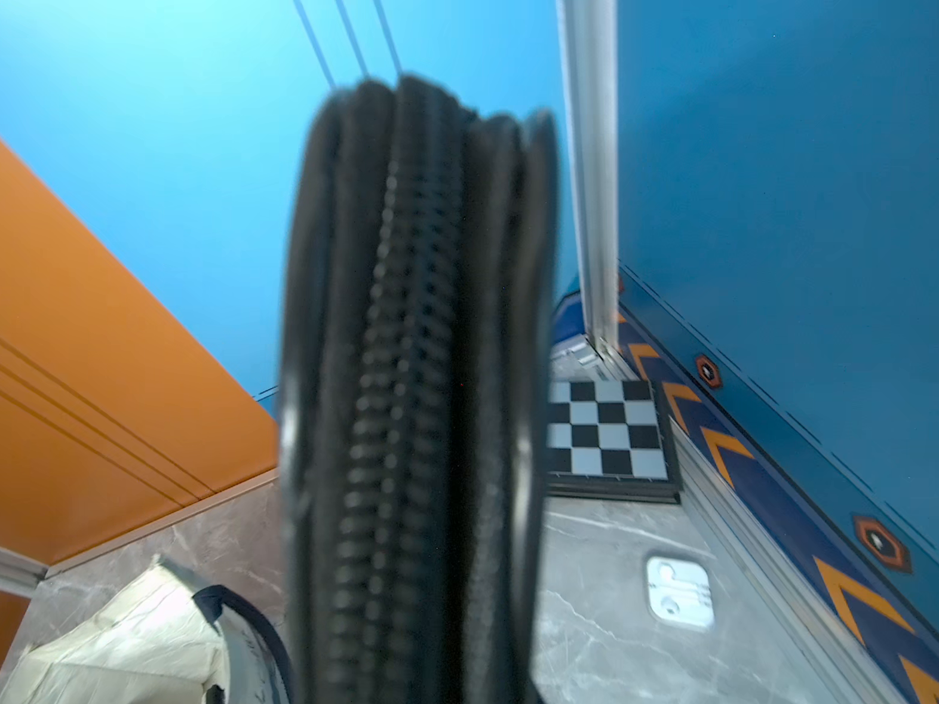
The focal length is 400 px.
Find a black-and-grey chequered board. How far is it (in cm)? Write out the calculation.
Pixel: (605, 421)
Opposite edges: (611, 381), (612, 493)
Size in pixels = √((612 − 611)² + (493 − 381)²) = 112 px
Real size ≈ 15.2 cm
Distance = focal length × real size ÷ size in pixels = 400 × 15.2 ÷ 112 = 54.3 cm
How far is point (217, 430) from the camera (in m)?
0.713
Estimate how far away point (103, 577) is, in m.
0.745
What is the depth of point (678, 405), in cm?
58.0
